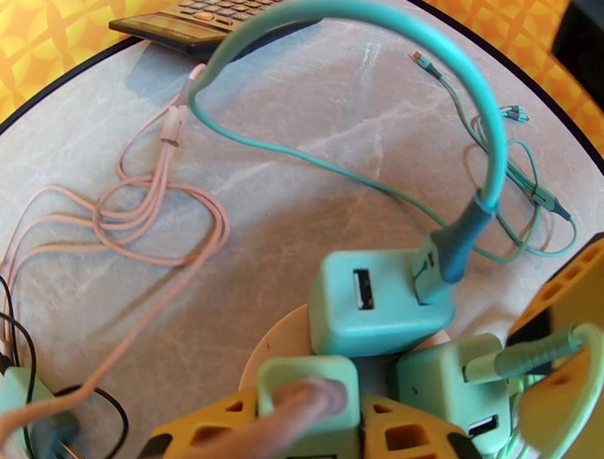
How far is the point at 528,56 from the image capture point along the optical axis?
326 millimetres

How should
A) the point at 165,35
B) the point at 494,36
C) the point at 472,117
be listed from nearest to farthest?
the point at 165,35 < the point at 472,117 < the point at 494,36

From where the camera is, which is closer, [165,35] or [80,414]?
[80,414]

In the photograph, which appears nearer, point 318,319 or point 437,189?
point 318,319

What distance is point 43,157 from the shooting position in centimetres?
17.9

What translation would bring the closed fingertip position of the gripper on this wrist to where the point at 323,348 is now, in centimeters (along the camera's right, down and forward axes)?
(0.3, -1.7, 0.1)

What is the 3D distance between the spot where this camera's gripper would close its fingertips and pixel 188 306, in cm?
8.7

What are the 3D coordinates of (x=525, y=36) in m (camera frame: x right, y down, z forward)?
(0.343, -0.319, 0.306)

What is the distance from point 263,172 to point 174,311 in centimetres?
9.6

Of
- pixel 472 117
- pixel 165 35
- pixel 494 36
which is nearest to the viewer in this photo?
pixel 165 35

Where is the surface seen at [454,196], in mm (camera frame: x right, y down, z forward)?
(102, -31, 198)

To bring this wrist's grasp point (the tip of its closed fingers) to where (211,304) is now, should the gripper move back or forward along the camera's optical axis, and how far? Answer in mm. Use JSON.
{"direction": "forward", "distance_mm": 62}

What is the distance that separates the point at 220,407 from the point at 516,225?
22.5cm

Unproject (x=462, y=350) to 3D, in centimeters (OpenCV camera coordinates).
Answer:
(4.7, 3.3, 8.3)

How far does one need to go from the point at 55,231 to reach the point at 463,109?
1.124 ft

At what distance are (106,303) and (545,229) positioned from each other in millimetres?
311

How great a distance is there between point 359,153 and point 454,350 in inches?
5.95

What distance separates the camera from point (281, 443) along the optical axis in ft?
0.202

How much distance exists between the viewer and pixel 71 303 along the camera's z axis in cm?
14.0

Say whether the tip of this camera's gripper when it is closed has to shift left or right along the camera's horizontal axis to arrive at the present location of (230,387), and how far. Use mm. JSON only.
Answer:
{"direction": "left", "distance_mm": 38}

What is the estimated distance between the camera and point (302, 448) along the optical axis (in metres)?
0.064

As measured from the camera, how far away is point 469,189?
0.666ft

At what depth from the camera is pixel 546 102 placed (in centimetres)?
32.3

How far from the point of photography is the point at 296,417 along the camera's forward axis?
0.205ft

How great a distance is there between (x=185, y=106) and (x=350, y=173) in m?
0.108

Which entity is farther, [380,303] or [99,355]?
[99,355]

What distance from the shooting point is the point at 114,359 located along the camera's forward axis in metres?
0.133
